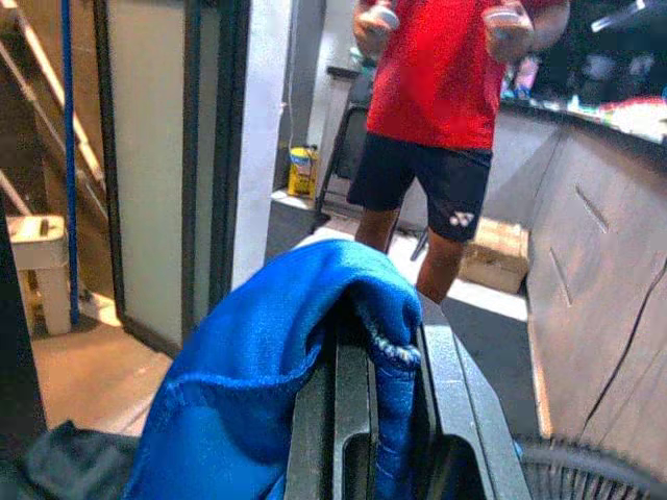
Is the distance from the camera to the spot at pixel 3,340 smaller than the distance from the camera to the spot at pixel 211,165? Yes
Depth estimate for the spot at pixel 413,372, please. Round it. Looking through the camera, the spot at pixel 413,372 is about 3 inches away.
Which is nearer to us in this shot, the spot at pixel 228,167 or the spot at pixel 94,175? Comparing the spot at pixel 228,167 and the spot at pixel 94,175, the smaller distance from the camera belongs to the spot at pixel 228,167.
